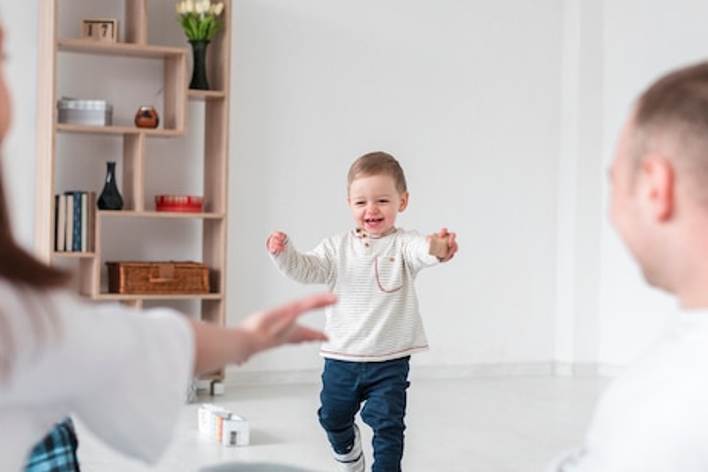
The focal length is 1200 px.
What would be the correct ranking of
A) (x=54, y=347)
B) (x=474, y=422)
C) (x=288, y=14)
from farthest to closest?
(x=288, y=14), (x=474, y=422), (x=54, y=347)

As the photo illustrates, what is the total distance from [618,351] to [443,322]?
35.9 inches

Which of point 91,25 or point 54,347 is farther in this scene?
point 91,25

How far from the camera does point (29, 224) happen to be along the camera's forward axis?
17.5 feet

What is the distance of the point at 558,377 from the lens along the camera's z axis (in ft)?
20.2

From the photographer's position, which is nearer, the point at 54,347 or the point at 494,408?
the point at 54,347

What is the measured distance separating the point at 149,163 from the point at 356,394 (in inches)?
92.2

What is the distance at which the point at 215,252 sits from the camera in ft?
17.6

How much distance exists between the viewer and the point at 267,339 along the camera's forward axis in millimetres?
1229

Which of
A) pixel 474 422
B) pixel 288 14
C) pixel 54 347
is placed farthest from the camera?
pixel 288 14

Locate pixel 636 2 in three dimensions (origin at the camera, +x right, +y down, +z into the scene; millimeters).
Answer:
(1415, -1170, 6001)

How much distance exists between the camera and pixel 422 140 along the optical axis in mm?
5983

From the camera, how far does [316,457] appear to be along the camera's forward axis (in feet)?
12.8

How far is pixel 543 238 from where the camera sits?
20.7 ft

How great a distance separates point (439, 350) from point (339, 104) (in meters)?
1.33

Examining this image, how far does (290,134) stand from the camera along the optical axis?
18.8ft

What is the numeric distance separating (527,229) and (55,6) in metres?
2.65

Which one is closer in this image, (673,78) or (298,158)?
(673,78)

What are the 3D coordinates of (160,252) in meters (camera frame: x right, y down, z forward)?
(-0.88, 0.07, 5.49)

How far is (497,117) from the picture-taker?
6.16m

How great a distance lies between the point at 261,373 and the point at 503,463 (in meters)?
2.06

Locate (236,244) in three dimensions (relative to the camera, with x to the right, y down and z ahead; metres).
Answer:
(-0.55, 0.04, 5.63)

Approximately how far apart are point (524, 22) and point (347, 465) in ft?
10.9
